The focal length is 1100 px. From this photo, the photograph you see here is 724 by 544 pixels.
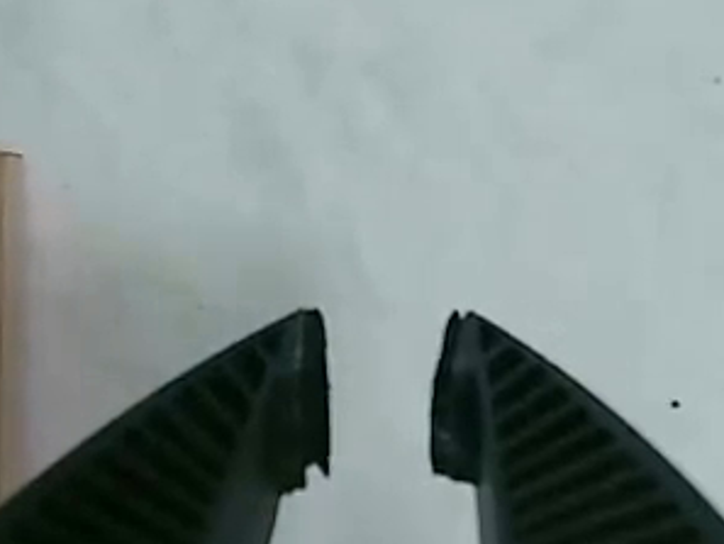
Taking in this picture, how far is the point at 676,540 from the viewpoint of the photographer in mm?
95

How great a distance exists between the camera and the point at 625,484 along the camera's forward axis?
10.2cm

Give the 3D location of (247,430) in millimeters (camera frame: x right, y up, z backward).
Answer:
(-12, -16, -114)

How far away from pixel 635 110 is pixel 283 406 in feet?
0.243

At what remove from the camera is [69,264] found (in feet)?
0.548

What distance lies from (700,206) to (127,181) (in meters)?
0.085

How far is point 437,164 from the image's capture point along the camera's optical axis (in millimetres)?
163

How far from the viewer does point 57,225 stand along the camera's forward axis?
16.7cm

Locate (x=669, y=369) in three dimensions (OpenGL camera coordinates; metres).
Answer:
(0.045, -0.014, -0.162)

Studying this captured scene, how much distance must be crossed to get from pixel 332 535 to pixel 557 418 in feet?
0.210

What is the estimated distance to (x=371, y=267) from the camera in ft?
0.538

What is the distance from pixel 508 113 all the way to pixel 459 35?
0.014 meters

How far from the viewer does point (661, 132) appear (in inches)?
6.32

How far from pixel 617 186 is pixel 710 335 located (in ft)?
0.083

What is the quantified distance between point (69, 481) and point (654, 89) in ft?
0.333

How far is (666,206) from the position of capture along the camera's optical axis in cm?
16.1

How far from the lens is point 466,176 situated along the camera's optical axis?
0.534ft

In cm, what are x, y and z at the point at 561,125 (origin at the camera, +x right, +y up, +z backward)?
(3.0, 2.2, -16.2)
